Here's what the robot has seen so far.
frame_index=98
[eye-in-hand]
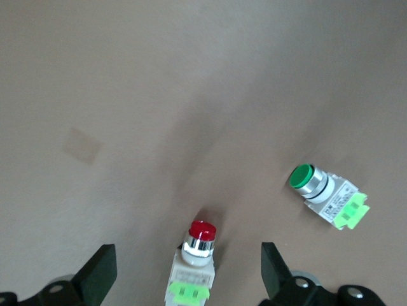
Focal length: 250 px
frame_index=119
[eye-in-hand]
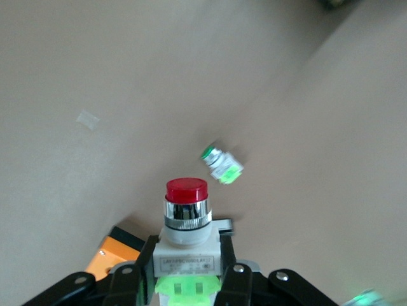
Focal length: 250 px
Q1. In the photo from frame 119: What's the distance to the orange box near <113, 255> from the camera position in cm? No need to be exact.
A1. Close to 40 centimetres.

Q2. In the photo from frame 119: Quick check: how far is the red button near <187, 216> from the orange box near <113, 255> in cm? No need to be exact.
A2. Straight line: 33 centimetres.

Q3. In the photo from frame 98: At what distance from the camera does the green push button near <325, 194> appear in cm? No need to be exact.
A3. 21 centimetres.

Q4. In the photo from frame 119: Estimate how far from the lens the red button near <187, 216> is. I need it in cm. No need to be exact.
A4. The red button near <187, 216> sits about 13 centimetres away.

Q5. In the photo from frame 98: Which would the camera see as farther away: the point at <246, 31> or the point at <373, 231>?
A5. The point at <373, 231> is the more distant one.

